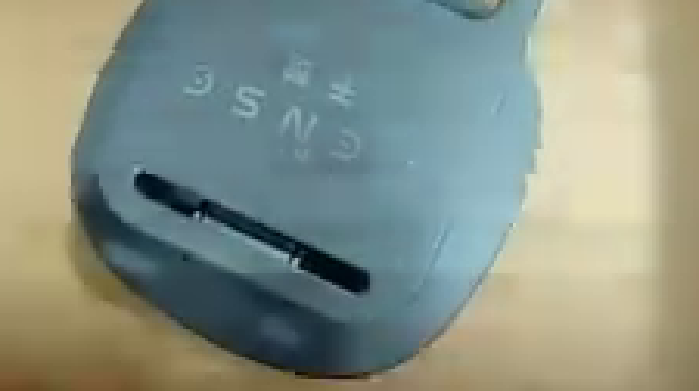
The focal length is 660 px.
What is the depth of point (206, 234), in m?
0.103
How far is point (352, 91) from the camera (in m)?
0.103
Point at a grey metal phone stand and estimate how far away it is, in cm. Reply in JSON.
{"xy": [306, 131], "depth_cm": 10.3}
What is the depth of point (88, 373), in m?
0.120
